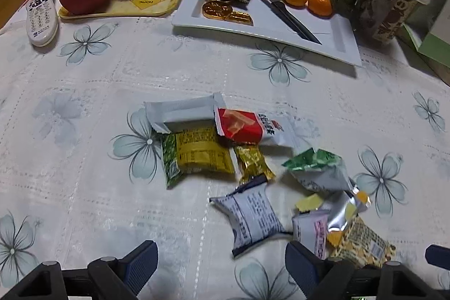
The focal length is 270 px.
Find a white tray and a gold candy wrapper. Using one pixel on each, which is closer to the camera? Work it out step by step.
White tray: at (333, 32), depth ≈ 32.2 cm
Gold candy wrapper: at (250, 158), depth ≈ 23.1 cm
Comparison: 23.1 < 32.2
Closer: gold candy wrapper
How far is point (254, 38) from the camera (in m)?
0.306
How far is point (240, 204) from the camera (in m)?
0.209
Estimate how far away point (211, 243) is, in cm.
22.1
